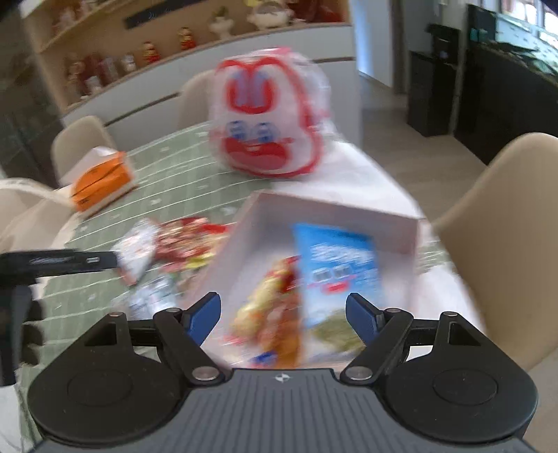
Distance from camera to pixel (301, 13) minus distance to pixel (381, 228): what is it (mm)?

Something like 764 millimetres.

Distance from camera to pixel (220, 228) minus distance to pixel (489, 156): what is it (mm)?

Something like -1142 millimetres.

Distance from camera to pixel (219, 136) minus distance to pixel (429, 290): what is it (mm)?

Something like 149 millimetres.

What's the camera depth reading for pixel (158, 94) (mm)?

Estimated at 1086 millimetres.

